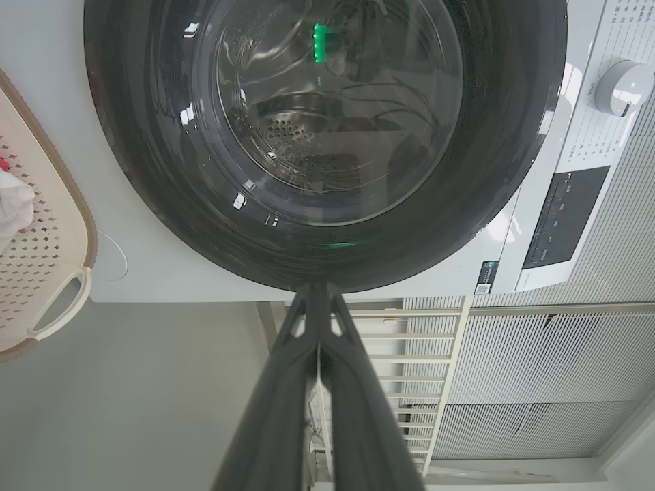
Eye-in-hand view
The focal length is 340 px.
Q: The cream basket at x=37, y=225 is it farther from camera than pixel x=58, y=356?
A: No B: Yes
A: A: No
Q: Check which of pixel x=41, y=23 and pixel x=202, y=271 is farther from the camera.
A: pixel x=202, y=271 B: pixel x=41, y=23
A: A: pixel x=202, y=271
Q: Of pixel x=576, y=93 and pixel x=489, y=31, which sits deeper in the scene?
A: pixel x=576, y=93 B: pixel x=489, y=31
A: A: pixel x=576, y=93
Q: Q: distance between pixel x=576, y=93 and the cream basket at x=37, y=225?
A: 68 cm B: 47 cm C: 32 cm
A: A: 68 cm
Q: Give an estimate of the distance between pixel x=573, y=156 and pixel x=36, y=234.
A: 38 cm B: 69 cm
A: B: 69 cm
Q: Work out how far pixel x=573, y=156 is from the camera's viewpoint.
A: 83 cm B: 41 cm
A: B: 41 cm
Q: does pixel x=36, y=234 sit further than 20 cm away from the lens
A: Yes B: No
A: A: Yes
